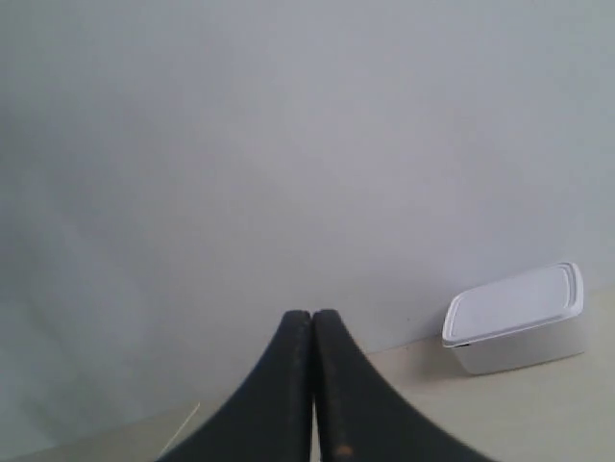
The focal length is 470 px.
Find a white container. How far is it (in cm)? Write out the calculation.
Position in the image: (524, 320)
Edge pixels: (442, 340), (583, 305)
Size in pixels = √((583 − 442)² + (340 − 305)²) = 145 px
Real size ≈ 18.3 cm
Distance from the camera = focal length × real size ÷ size in pixels = 470 × 18.3 ÷ 145 = 59.3 cm
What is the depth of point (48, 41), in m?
0.85
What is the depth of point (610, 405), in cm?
49.5
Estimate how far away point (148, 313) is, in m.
1.08
